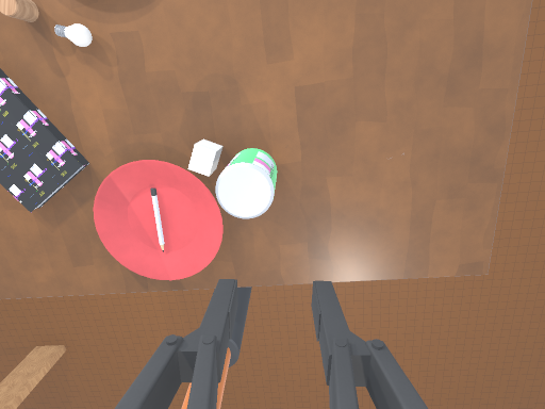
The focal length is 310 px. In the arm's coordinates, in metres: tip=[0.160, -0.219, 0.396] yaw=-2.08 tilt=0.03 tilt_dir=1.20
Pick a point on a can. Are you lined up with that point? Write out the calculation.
Can: at (247, 184)
Where the gripper would land: (283, 165)
Error right in the picture ~ -0.043 m
Error up in the picture ~ 0.000 m
Picture right, in the arm's axes = (cos(yaw), sin(yaw)) = (cos(-2.08), sin(-2.08)) = (-0.487, -0.873)
Picture up, in the arm's axes = (-sin(yaw), cos(yaw)) = (0.873, -0.487)
Move = error right * picture right + error up * picture up = -0.043 * (-0.487, -0.873) + 0.000 * (0.873, -0.487) = (0.021, 0.038) m
Target = tip + move = (0.160, -0.219) + (0.021, 0.038) = (0.181, -0.181) m
Distance to move = sqrt(0.021**2 + 0.038**2) = 0.043 m
Lined up (within 0.02 m)? 0.043 >= 0.02, so no
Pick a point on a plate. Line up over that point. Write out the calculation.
Plate: at (178, 215)
Where the gripper would land: (283, 165)
Error right in the picture ~ -0.174 m
Error up in the picture ~ -0.088 m
Picture right, in the arm's axes = (cos(yaw), sin(yaw)) = (cos(-2.08), sin(-2.08)) = (-0.487, -0.873)
Picture up, in the arm's axes = (-sin(yaw), cos(yaw)) = (0.873, -0.487)
Move = error right * picture right + error up * picture up = -0.174 * (-0.487, -0.873) + (-0.088) * (0.873, -0.487) = (0.008, 0.195) m
Target = tip + move = (0.160, -0.219) + (0.008, 0.195) = (0.168, -0.024) m
Distance to move = sqrt(0.008**2 + 0.195**2) = 0.195 m
Lined up to begin with (within 0.02 m)? 0.195 >= 0.02, so no
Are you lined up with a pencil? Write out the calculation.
Pencil: at (158, 217)
Where the gripper would land: (283, 165)
Error right in the picture ~ -0.205 m
Error up in the picture ~ -0.089 m
Picture right, in the arm's axes = (cos(yaw), sin(yaw)) = (cos(-2.08), sin(-2.08)) = (-0.487, -0.873)
Picture up, in the arm's axes = (-sin(yaw), cos(yaw)) = (0.873, -0.487)
Move = error right * picture right + error up * picture up = -0.205 * (-0.487, -0.873) + (-0.089) * (0.873, -0.487) = (0.022, 0.222) m
Target = tip + move = (0.160, -0.219) + (0.022, 0.222) = (0.182, 0.003) m
Distance to move = sqrt(0.022**2 + 0.222**2) = 0.223 m
Lined up (within 0.02 m)? 0.223 >= 0.02, so no
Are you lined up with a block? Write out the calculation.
Block: at (204, 157)
Where the gripper would land: (283, 165)
Error right in the picture ~ -0.110 m
Error up in the picture ~ 0.021 m
Picture right, in the arm's axes = (cos(yaw), sin(yaw)) = (cos(-2.08), sin(-2.08)) = (-0.487, -0.873)
Picture up, in the arm's axes = (-sin(yaw), cos(yaw)) = (0.873, -0.487)
Move = error right * picture right + error up * picture up = -0.110 * (-0.487, -0.873) + 0.021 * (0.873, -0.487) = (0.072, 0.086) m
Target = tip + move = (0.160, -0.219) + (0.072, 0.086) = (0.232, -0.133) m
Distance to move = sqrt(0.072**2 + 0.086**2) = 0.112 m
Lined up (within 0.02 m)? 0.112 >= 0.02, so no
